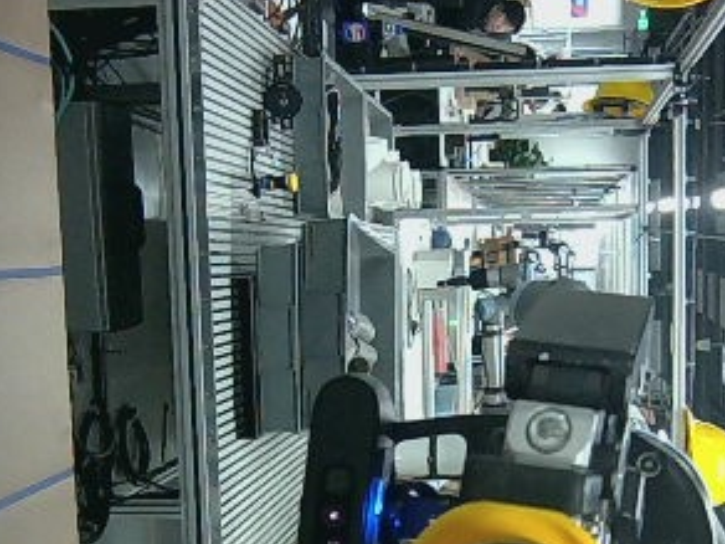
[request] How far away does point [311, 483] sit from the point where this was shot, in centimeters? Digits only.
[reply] 35.4
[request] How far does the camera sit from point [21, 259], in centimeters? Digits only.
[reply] 128.1
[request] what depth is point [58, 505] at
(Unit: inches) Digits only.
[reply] 52.9
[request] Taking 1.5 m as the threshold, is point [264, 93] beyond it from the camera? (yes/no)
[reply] Yes
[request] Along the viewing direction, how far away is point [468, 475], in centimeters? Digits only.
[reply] 29.0
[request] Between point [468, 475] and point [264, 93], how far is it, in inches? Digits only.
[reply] 84.9
